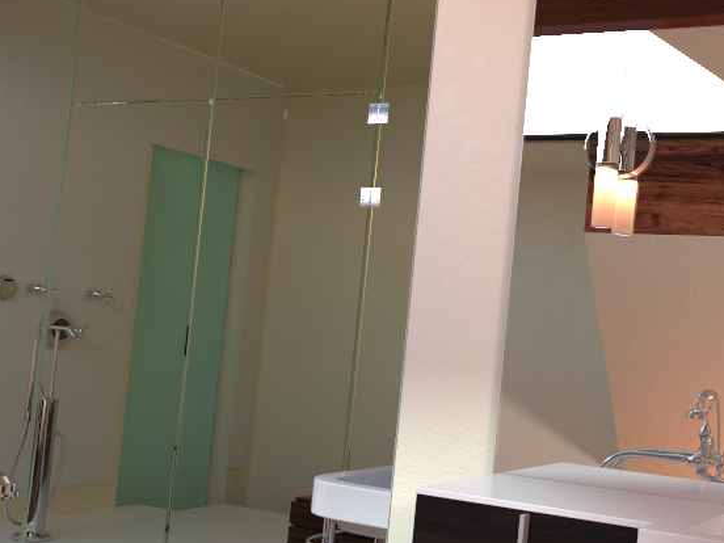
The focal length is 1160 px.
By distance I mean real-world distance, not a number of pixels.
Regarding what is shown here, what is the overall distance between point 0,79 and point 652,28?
3.15m

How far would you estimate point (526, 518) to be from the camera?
1.91 meters

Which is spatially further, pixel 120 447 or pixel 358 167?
pixel 120 447

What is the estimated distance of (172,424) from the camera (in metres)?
4.07

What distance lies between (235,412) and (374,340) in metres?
0.59

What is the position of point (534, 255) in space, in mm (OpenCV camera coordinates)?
(346, -33, 2337)

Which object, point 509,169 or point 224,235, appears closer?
point 509,169

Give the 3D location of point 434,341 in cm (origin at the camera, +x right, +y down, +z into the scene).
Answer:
(15, 15, 244)

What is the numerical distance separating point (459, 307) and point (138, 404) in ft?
6.71

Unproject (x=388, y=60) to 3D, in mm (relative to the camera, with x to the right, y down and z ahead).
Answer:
(87, -685, 3797)

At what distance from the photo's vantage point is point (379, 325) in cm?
370

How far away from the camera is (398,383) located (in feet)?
12.0

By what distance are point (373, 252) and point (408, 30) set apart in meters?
0.73

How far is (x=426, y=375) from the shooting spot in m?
2.45

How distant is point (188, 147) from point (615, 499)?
250cm

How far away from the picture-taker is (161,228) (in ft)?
13.7

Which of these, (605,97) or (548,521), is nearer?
(548,521)

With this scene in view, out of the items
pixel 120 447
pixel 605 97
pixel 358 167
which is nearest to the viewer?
pixel 605 97

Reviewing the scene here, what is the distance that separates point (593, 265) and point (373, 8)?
6.05 feet

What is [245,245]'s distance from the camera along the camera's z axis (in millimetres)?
3991

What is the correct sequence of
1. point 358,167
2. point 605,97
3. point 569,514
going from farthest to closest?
point 358,167 > point 605,97 > point 569,514

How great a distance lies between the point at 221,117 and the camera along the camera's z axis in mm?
4106

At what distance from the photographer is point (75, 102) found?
446 cm
